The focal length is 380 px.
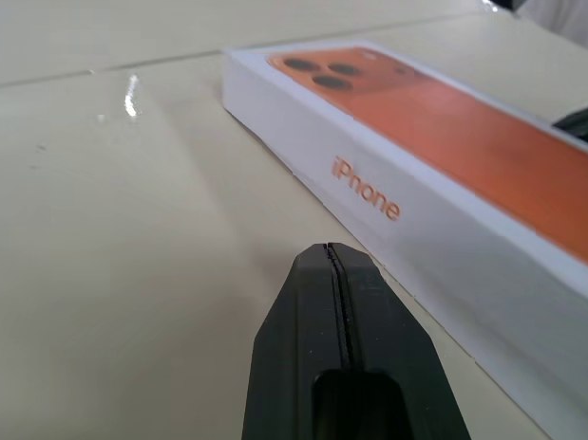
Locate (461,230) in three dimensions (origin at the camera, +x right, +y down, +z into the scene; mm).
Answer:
(42, 3, 93)

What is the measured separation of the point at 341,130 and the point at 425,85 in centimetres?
6.7

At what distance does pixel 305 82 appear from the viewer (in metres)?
0.131

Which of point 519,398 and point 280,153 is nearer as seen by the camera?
point 519,398

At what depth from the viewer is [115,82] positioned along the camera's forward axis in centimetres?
16.2

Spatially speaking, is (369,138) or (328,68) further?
(328,68)

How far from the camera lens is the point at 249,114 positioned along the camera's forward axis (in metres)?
0.147

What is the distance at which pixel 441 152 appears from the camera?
0.363 ft

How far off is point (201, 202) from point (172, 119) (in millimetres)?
49

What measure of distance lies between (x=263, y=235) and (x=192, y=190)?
3.0cm

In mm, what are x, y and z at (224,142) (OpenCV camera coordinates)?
(-28, -31, 150)

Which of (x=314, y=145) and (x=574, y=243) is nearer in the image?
(x=574, y=243)

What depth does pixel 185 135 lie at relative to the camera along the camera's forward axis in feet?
0.482

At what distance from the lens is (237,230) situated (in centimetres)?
11.9

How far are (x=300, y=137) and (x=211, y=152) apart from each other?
3.8 centimetres

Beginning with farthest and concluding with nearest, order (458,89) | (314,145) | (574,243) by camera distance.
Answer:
(458,89) → (314,145) → (574,243)

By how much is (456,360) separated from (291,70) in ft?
0.361

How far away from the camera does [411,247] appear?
0.105 meters

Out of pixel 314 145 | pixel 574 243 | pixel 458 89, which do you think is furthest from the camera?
pixel 458 89

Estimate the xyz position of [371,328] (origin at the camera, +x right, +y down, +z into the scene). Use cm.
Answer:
(1.3, 1.8, 6.3)

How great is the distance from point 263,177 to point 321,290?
0.078 meters

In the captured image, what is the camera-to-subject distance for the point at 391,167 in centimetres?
10.2

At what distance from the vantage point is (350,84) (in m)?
0.137
